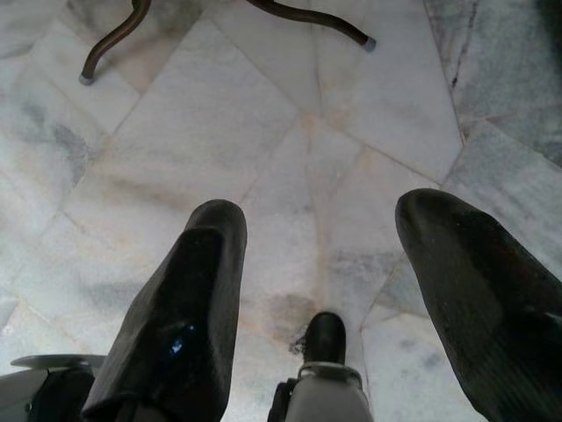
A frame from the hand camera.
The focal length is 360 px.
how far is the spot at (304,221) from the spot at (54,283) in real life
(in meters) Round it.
0.52 meters

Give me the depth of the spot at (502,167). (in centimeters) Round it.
67 centimeters

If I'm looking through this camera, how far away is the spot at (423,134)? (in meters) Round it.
0.69 meters

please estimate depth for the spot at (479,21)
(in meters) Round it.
0.73 meters

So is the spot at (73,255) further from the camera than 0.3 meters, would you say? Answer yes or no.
yes

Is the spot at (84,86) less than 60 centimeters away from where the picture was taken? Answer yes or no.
no

